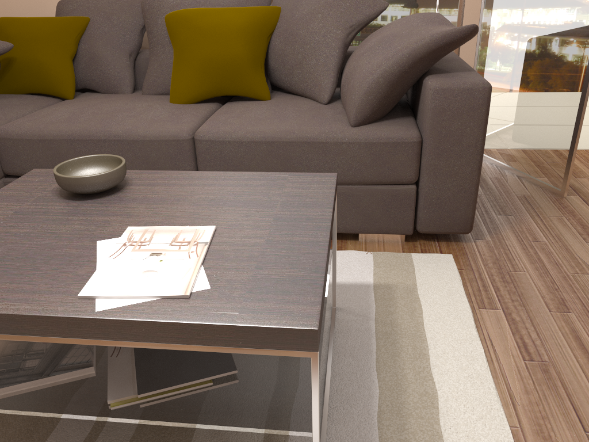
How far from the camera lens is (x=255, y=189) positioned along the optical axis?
1624mm

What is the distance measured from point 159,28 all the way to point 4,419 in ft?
7.27

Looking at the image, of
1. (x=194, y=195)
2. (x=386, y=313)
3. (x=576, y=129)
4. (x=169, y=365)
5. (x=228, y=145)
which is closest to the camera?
(x=169, y=365)

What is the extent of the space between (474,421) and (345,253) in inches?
40.8

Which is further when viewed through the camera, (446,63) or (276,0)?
(276,0)

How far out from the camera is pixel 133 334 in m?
1.04

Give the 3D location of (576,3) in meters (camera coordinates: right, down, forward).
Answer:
(1.43, -1.11, 2.60)

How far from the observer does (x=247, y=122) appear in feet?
7.80

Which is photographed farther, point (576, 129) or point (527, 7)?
point (527, 7)

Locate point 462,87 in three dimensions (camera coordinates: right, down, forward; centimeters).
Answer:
(69, -55, 209)

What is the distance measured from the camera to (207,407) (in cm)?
119

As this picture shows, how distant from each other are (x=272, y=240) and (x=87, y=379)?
1.91 ft

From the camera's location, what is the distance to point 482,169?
3313 millimetres

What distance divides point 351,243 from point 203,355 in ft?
4.17

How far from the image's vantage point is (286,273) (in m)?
1.16

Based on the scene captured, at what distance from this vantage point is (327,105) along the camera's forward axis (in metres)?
2.55

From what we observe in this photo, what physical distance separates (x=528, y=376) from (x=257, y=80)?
190 cm

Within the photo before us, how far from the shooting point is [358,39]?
346 centimetres

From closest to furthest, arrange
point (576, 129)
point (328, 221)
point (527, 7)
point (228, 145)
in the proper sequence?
point (328, 221) → point (228, 145) → point (576, 129) → point (527, 7)

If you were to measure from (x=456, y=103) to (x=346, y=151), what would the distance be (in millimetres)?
496

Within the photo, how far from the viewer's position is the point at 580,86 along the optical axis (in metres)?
2.65

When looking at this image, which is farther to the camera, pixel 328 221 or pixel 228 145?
pixel 228 145

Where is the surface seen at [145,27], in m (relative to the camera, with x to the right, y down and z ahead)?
(-0.92, -1.20, 3.16)
